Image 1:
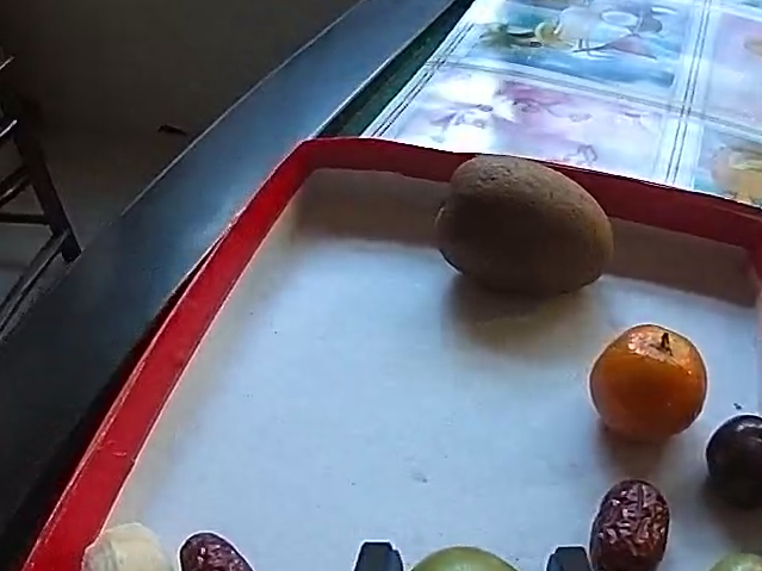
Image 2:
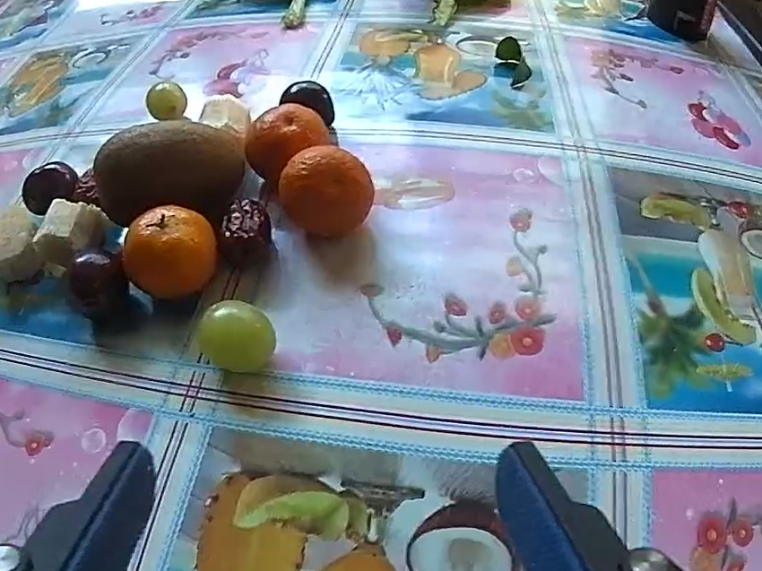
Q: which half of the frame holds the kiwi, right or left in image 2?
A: Left
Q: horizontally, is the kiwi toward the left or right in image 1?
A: Right
